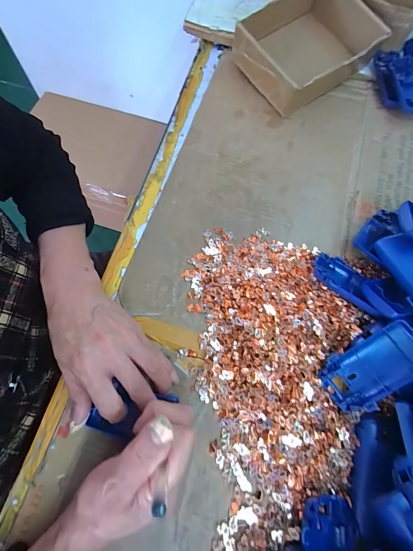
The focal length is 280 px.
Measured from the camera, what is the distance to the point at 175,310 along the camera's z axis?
1.017 feet

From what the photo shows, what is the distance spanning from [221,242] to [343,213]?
0.161 m

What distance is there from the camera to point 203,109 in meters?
0.399

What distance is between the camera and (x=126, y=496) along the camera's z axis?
0.628ft

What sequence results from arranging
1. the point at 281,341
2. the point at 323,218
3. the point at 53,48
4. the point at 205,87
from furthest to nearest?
the point at 53,48
the point at 205,87
the point at 323,218
the point at 281,341

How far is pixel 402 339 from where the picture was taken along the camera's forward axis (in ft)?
0.904

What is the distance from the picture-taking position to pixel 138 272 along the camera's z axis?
32.1 centimetres

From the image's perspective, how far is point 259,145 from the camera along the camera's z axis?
384mm

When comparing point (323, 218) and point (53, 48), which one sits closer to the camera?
point (323, 218)

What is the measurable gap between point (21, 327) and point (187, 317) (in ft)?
0.528

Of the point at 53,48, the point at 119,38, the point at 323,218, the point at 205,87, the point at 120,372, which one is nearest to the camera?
the point at 120,372

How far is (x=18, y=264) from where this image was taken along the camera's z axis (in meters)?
0.247

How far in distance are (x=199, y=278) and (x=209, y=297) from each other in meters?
0.024

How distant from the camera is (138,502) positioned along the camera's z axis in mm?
193

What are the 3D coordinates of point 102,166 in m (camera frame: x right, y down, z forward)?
(-0.407, -0.431, 1.046)

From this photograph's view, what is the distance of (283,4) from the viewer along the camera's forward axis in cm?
38.2

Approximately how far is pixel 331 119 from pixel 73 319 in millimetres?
429

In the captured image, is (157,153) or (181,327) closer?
(181,327)

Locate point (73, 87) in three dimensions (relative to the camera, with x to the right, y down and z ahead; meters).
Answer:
(-0.397, -0.562, 0.773)

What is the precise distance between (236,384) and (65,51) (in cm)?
86.7

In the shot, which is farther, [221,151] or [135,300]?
[221,151]

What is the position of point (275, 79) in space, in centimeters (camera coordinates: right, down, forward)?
(9.2, -26.3, 36.1)

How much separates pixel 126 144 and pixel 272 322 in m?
0.903
